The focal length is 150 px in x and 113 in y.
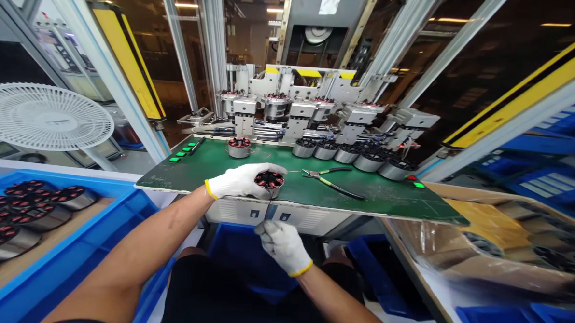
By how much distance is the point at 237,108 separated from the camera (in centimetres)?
39.4

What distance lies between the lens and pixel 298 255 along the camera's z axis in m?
0.290

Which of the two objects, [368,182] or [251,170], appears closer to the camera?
[251,170]

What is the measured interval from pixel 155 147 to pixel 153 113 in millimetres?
158

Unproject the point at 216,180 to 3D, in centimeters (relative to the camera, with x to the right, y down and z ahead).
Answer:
(-13.2, 4.7, 26.2)

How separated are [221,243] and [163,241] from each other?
0.821 meters

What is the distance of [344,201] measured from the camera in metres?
0.363

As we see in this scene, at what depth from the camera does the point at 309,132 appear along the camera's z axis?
0.518m

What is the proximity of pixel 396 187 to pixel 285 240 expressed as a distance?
1.096ft

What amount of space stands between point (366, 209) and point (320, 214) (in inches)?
16.81

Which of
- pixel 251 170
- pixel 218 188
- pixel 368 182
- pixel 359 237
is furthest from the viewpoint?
pixel 359 237

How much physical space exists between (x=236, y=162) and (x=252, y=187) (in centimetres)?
20.8

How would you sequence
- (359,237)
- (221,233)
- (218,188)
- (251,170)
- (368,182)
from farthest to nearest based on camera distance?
(221,233), (359,237), (368,182), (251,170), (218,188)

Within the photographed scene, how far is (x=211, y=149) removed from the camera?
455 mm

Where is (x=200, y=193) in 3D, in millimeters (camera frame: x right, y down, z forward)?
(-152, 75, 242)

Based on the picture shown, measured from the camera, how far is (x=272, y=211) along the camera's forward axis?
76.5cm

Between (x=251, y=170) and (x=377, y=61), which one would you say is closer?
(x=251, y=170)

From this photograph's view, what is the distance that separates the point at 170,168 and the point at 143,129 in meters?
0.189

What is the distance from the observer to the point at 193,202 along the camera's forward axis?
23.2 centimetres

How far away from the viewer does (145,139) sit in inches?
15.47

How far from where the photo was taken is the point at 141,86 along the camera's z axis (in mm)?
286

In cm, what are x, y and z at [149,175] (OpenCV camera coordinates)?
(-33.0, 4.6, 30.6)

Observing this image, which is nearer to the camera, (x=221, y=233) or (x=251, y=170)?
(x=251, y=170)
